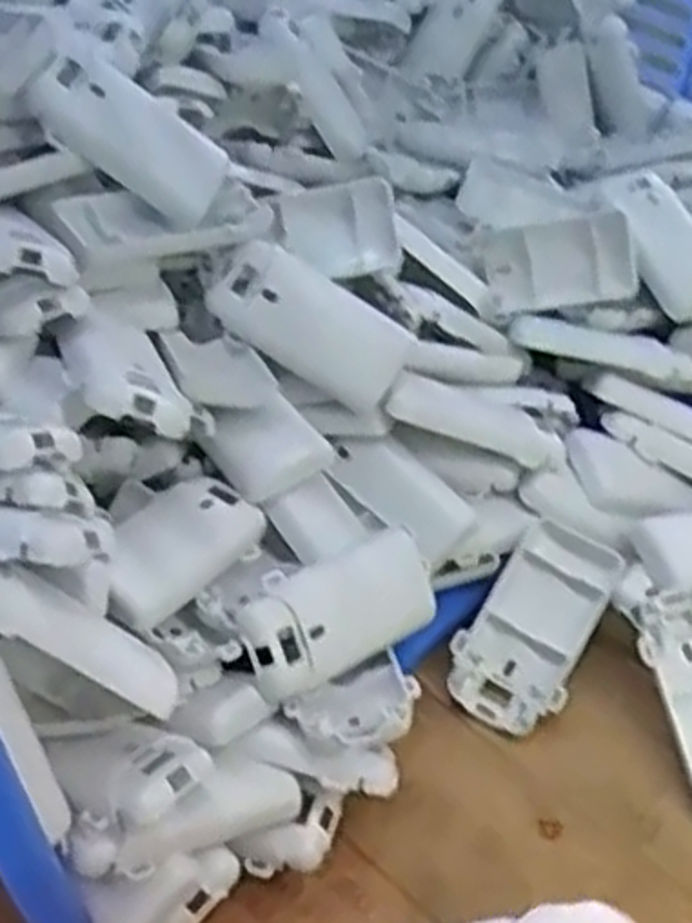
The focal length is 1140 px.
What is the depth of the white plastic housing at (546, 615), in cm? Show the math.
Edge pixels: (572, 531), (485, 724)
Actual size ≈ 9.8 cm
Apparent size = sqrt((572 - 485)^2 + (724 - 531)^2) = 212 px
Depth = focal length * actual size / apparent size = 1140 * 9.8 / 212 = 52.7 cm
